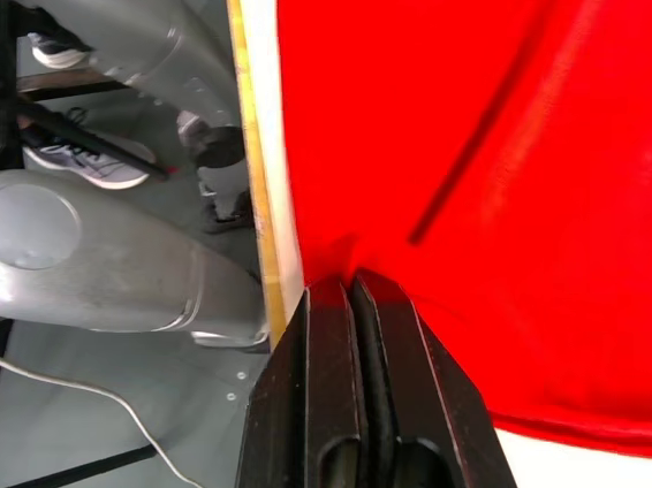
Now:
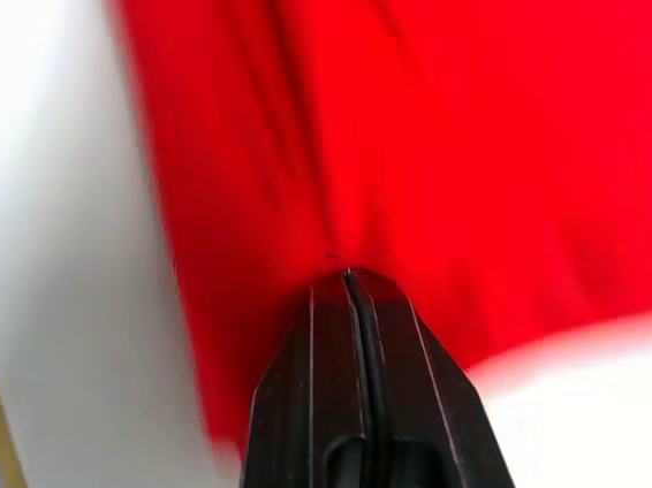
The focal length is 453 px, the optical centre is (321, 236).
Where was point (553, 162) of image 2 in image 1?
out of view
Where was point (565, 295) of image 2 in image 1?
out of view
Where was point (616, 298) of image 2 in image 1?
out of view
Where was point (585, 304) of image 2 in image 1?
out of view
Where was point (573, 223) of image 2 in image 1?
out of view
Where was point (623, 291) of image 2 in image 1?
out of view
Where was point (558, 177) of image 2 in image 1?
out of view
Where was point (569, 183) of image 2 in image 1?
out of view
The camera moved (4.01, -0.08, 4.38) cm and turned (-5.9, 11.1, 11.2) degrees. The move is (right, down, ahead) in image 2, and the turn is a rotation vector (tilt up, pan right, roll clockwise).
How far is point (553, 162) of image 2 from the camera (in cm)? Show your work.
Same point in image 1: out of view, so can't triangulate
Depth by eye ~ 10.3 cm
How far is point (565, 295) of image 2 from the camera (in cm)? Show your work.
Same point in image 1: out of view, so can't triangulate
Depth by eye ~ 9.9 cm
